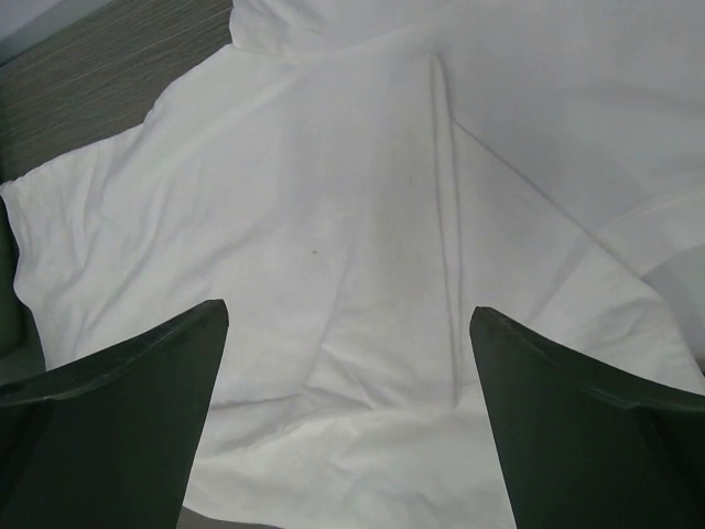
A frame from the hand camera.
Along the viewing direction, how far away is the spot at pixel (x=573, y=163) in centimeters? 20.3cm
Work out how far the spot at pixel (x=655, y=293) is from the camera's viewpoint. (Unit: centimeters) 19.5cm
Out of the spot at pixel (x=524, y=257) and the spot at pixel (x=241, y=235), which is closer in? The spot at pixel (x=524, y=257)
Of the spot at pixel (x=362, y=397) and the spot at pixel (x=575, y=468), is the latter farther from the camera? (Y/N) N
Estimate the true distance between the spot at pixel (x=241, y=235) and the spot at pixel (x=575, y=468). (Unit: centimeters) 26.6cm
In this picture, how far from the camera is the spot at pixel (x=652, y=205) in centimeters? 19.0cm
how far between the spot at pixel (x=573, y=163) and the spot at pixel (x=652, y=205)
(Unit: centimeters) 3.8cm
